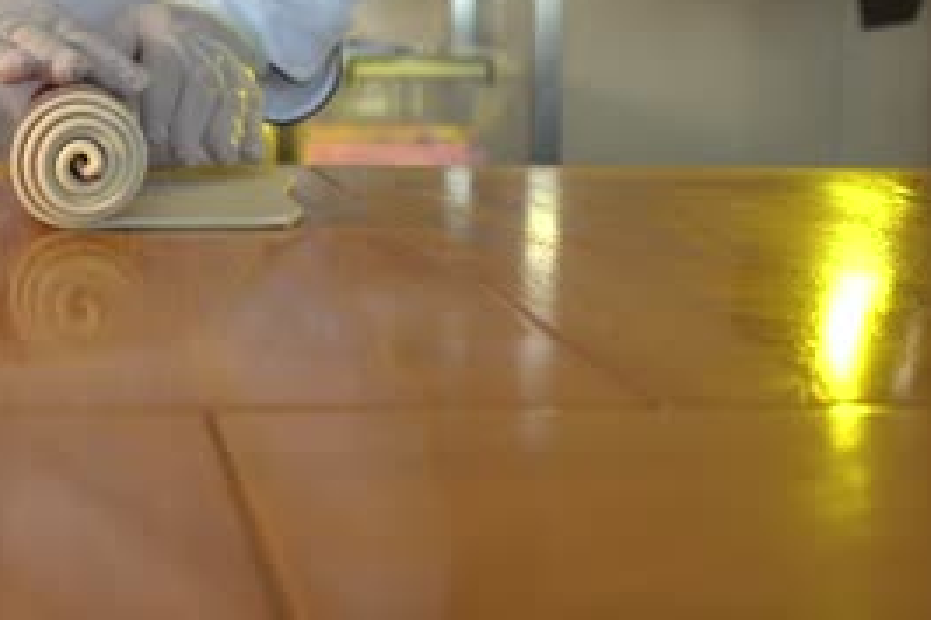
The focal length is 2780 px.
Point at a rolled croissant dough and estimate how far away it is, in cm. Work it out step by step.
Position in the image: (117, 180)
Endpoints: (15, 145), (299, 218)
Size in pixels = √((299 - 15)² + (218 - 145)²) = 293 px
Real size ≈ 16.1 cm
Distance = focal length × real size / size in pixels = 2780 × 16.1 / 293 = 152.8 cm
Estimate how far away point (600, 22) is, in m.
4.017
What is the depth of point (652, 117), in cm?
404.4
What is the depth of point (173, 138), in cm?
182.7
